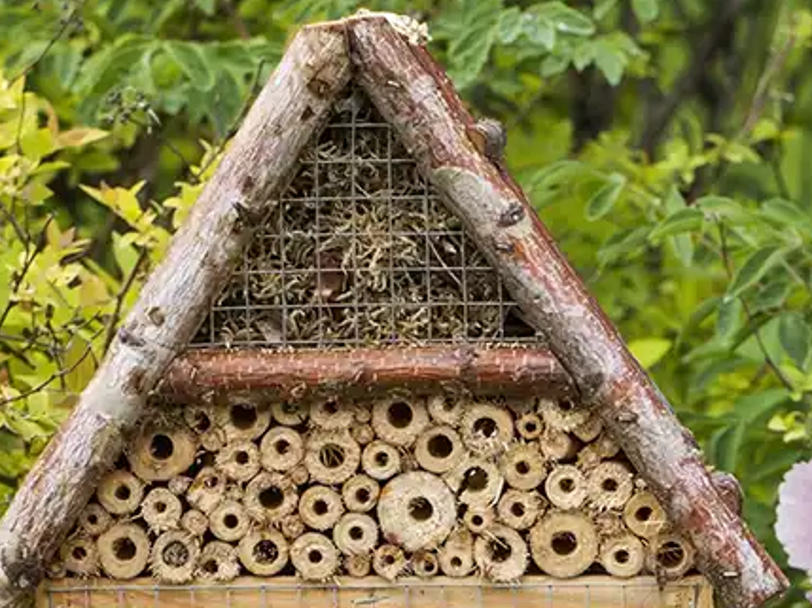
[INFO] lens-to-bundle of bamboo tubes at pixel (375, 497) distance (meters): 1.3
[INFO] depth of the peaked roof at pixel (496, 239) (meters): 1.3
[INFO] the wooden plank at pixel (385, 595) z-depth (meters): 1.3
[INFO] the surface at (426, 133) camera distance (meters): 1.3
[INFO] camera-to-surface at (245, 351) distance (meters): 1.3
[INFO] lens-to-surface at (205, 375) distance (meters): 1.3
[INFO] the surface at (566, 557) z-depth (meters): 1.3
